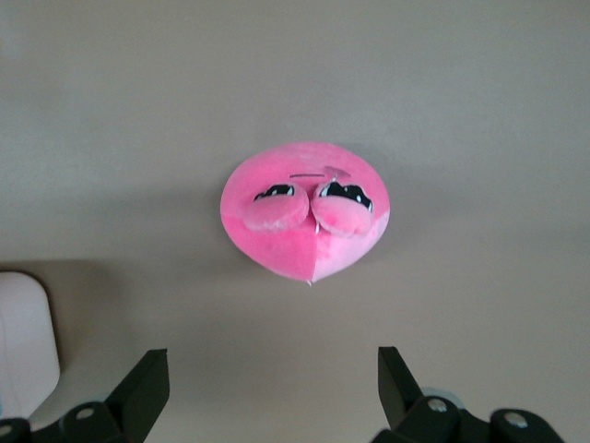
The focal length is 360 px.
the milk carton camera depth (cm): No milk carton in view
